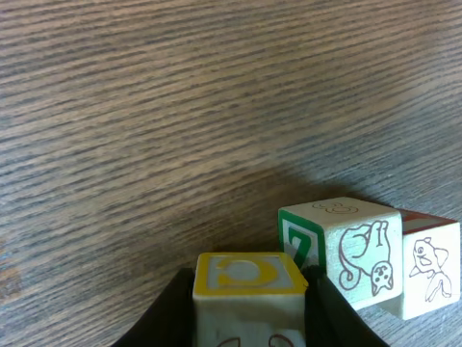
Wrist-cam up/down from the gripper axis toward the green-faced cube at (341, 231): Up.
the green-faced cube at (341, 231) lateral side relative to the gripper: Right.
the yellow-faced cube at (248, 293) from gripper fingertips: 0.02 metres.
